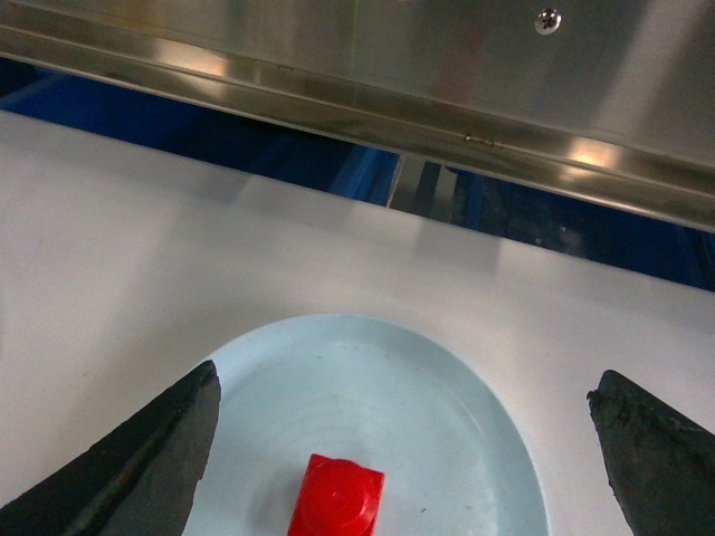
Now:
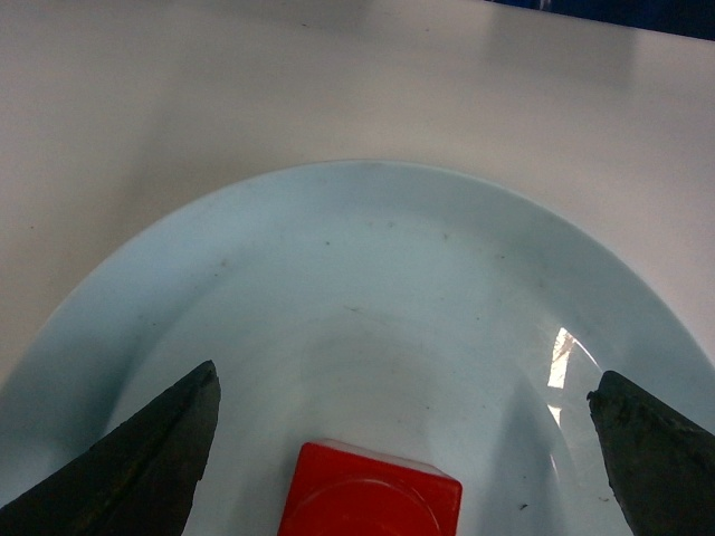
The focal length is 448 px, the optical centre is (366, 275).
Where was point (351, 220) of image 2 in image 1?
[334, 345]
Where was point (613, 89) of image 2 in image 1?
[487, 273]
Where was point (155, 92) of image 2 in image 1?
[218, 259]
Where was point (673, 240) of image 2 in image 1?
[514, 363]
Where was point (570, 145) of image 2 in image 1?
[460, 305]
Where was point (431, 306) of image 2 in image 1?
[377, 396]
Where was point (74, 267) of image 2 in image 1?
[166, 365]
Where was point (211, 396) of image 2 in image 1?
on the gripper
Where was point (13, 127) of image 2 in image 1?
[130, 277]
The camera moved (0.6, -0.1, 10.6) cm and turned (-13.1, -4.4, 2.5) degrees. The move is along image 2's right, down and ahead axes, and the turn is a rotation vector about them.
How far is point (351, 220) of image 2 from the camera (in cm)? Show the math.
Match in image 1: (334, 345)
Lens distortion: small
With the camera's turn undone = (334, 345) rotated by (13.1, 4.4, -2.5) degrees = (370, 242)
Shift in y = 242 - 220 = 22 px
Pixels from centre = 242 - 275 = -33 px
Depth = (focal length * move down - pixels from centre * move ahead) / shift = (448 * (-0.1) - (-33) * 10.6) / 22 = (-44.8 - (-349.8)) / 22 = 305 / 22 = 13.9 cm
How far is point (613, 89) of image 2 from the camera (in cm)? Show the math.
Match in image 1: (487, 273)
Lens distortion: small
With the camera's turn undone = (487, 273) rotated by (13.1, 4.4, -2.5) degrees = (527, 161)
Shift in x = 527 - 613 = -86 px
Pixels from centre = 527 - 366 = 161 px
Depth = (focal length * move right - pixels from centre * move ahead) / shift = (448 * 0.6 - 161 * 10.6) / (-86) = (268.8 - 1706.6) / (-86) = -1437.8 / (-86) = 16.7 cm
